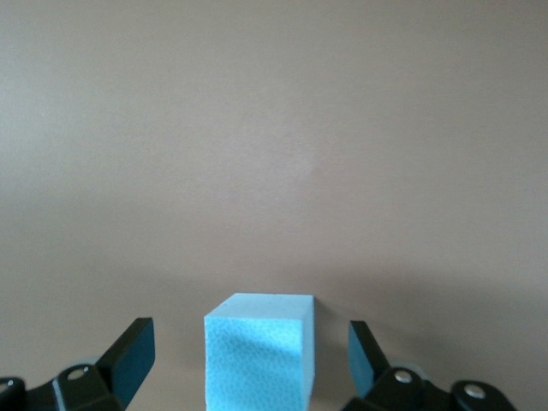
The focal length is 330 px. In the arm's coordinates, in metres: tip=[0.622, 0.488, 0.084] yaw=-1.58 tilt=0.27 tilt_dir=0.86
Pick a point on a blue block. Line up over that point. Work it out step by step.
Blue block: at (259, 334)
Spot straight below the gripper: (269, 310)
Offset right in the picture ≈ -0.004 m
Offset up in the picture ≈ -0.011 m
Picture right, in the arm's axes = (cos(yaw), sin(yaw)) = (cos(-1.58), sin(-1.58)) = (-0.009, -1.000)
Picture up, in the arm's axes = (-sin(yaw), cos(yaw)) = (1.000, -0.009)
Move = offset right * picture right + offset up * picture up = -0.004 * (-0.009, -1.000) + (-0.011) * (1.000, -0.009) = (-0.011, 0.004) m
New position = tip + move = (0.622, 0.488) + (-0.011, 0.004) = (0.611, 0.492) m
Distance to move = sqrt((-0.011)^2 + 0.004^2) = 0.012 m
Lined up before the move (within 0.02 m)? 0.012 < 0.02, so yes
